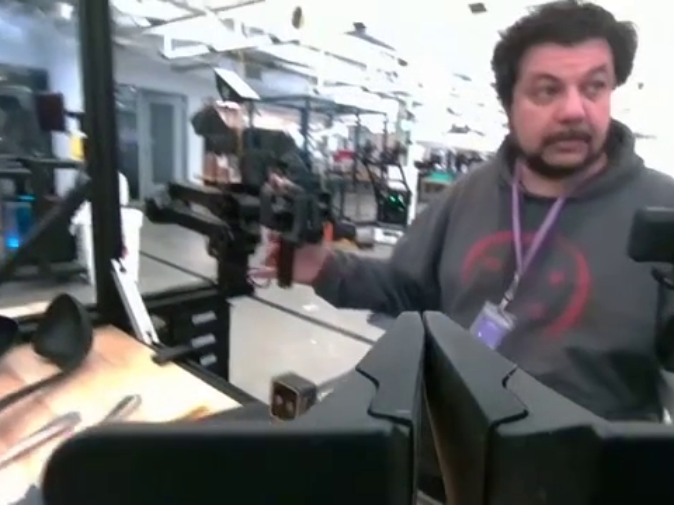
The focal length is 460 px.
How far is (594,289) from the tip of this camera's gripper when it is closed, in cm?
51.7

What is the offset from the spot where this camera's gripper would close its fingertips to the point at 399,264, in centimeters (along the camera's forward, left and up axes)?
(63.4, -8.3, 0.1)

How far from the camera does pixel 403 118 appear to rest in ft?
16.013

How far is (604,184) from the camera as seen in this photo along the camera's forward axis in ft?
1.799

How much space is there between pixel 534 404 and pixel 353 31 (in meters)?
4.983

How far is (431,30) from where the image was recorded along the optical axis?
4397 mm

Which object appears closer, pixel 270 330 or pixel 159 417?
pixel 159 417

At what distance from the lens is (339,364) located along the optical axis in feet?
8.315

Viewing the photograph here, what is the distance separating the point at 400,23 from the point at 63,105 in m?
2.986

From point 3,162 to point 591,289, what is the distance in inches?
154.27

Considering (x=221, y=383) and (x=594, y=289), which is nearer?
(x=594, y=289)

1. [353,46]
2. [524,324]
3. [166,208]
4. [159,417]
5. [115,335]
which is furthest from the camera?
[353,46]

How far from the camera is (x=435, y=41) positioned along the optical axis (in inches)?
176.27

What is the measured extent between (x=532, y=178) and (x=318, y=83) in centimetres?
459.0

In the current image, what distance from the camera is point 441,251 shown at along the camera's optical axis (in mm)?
702

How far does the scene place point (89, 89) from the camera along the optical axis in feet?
2.241

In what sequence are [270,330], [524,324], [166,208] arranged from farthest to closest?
1. [270,330]
2. [166,208]
3. [524,324]

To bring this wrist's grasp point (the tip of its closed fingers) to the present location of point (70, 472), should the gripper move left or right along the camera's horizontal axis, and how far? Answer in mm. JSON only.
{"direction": "left", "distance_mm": 42}

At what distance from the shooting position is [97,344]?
0.693 meters

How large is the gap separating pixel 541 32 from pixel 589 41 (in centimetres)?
5.8

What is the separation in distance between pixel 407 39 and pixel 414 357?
16.299 feet

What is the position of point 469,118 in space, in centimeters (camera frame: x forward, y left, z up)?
(481.9, -144.4, 145.6)

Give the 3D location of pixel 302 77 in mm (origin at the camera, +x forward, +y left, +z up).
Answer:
(4875, 352, 1851)

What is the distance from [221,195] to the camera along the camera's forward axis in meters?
0.882

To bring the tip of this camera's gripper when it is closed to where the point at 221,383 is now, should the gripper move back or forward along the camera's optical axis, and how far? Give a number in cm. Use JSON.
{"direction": "forward", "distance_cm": 48.7}

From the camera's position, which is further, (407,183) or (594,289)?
(407,183)

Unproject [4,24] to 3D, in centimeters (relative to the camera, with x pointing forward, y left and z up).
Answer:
(355.9, 240.6, 166.5)
